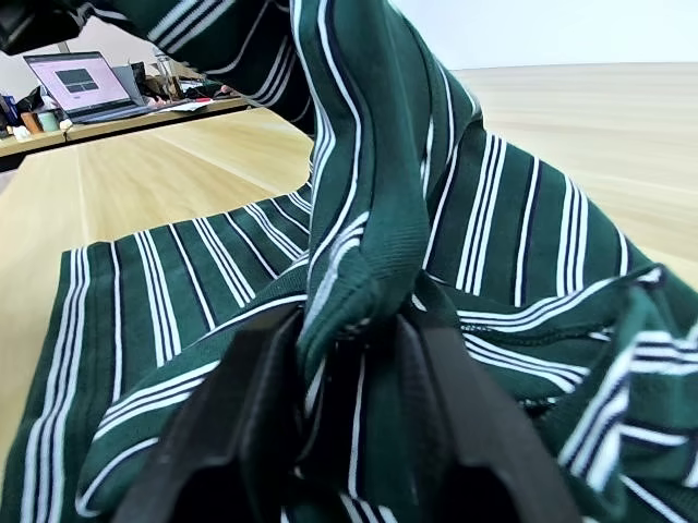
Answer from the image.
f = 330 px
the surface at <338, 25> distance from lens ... 94 millimetres.
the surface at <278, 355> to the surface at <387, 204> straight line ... 48 millimetres.
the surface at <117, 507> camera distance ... 88 millimetres.
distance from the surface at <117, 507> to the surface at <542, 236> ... 175 millimetres.
